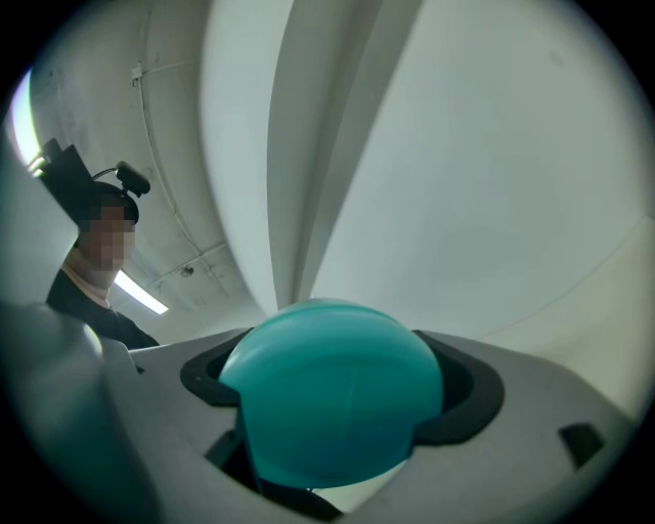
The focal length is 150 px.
From where the picture was taken, the surface at (x=226, y=203) is about 0.89 metres away.
In camera coordinates, the surface at (x=324, y=136) has a depth of 0.36 metres.
The depth of the surface at (x=430, y=250) is 0.32 metres.
The real-world distance between the surface at (x=430, y=250) and the surface at (x=226, y=203) is approximately 1.16 metres.
As the crow flies, the surface at (x=323, y=117) to the surface at (x=401, y=139) is 0.23 metres.
The z-distance from the camera to the surface at (x=401, y=139) is 0.25 metres.
